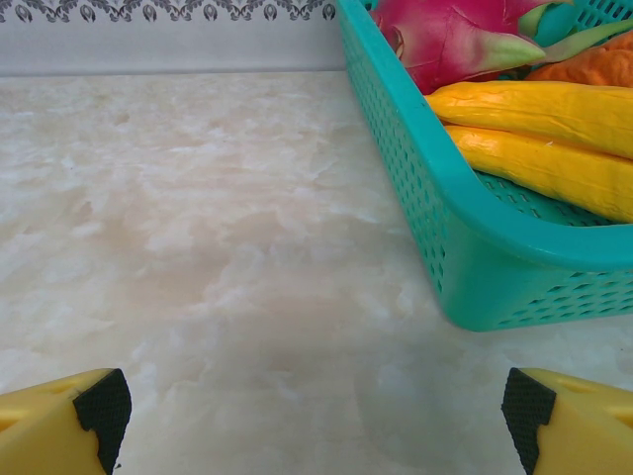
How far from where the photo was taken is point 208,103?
34.8 centimetres

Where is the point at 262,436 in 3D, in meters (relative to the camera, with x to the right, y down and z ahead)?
(-0.023, 0.082, 0.163)

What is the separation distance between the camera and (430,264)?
0.668ft

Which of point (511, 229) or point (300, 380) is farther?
point (300, 380)

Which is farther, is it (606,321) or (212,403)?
(606,321)

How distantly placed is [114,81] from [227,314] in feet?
0.972

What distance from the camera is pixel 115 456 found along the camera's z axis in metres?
0.089

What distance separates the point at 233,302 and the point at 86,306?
3.07 inches

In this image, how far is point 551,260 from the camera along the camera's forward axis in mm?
102

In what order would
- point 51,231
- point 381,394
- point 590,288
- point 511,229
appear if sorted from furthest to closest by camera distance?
1. point 51,231
2. point 381,394
3. point 590,288
4. point 511,229

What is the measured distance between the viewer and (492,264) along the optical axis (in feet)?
0.459

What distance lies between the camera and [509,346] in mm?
193

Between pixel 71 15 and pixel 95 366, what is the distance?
36.7 centimetres

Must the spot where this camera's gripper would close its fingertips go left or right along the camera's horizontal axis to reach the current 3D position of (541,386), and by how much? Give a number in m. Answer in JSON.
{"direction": "right", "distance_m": 0.046}

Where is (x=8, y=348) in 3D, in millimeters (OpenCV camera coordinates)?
(-150, 52, 187)

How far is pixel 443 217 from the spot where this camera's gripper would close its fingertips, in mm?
92

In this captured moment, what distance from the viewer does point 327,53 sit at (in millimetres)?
407

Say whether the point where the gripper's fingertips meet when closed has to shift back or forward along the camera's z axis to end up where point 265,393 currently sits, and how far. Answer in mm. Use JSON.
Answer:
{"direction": "forward", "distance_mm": 82}

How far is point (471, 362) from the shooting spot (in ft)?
0.613

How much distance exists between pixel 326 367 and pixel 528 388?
11.2 cm

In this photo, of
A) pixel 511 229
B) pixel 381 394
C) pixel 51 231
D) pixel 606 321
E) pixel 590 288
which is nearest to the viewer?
pixel 511 229

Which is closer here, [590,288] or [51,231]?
[590,288]

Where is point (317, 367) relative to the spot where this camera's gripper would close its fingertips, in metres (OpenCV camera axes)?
(0.000, 0.024, 0.091)

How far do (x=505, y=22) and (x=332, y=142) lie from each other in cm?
15.1

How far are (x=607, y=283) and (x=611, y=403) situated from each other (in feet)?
0.330

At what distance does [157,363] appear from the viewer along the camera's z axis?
18.4 cm

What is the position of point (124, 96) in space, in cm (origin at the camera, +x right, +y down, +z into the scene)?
(-17.7, -13.3, 35.4)
